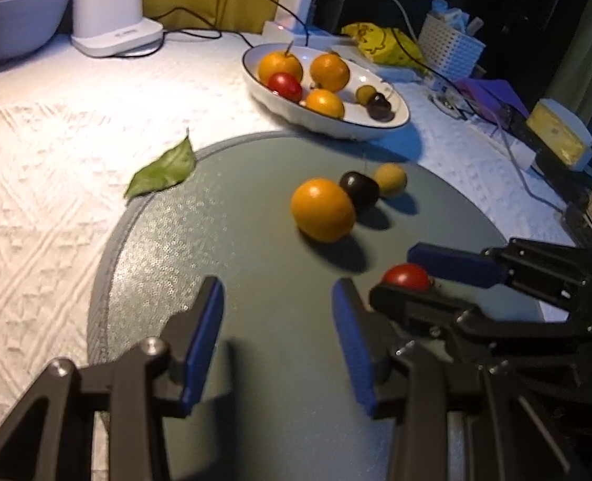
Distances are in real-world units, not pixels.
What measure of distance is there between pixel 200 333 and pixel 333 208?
104 mm

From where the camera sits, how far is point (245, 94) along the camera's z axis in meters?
0.280

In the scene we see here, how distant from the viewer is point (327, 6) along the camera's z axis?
403 millimetres

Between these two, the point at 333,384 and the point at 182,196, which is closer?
the point at 333,384

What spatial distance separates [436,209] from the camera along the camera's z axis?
0.247 metres

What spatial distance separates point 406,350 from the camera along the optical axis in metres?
0.081

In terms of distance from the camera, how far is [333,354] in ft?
0.483

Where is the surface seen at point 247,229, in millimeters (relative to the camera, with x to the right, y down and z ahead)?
(-27, -6, 178)

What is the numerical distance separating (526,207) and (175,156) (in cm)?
38.5

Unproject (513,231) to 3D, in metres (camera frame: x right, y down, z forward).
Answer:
(0.227, -0.003, 0.279)

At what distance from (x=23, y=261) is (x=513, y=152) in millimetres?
540

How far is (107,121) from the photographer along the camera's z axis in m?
0.197

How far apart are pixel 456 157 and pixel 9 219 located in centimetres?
41.2

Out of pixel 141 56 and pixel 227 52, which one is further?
pixel 227 52

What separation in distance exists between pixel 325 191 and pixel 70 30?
0.392 meters

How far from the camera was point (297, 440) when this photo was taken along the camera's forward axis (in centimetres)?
11.7

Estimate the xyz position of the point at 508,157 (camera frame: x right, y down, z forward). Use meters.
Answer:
(0.316, -0.112, 0.388)

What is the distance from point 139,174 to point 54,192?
56mm

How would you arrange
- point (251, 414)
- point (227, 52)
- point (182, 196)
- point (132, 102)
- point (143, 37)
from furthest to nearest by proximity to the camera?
point (227, 52) > point (143, 37) > point (132, 102) > point (182, 196) > point (251, 414)

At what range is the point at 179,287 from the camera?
14.3 cm

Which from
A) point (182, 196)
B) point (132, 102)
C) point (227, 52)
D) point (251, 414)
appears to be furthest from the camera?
point (227, 52)

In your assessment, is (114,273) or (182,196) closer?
(114,273)

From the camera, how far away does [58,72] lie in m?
0.217
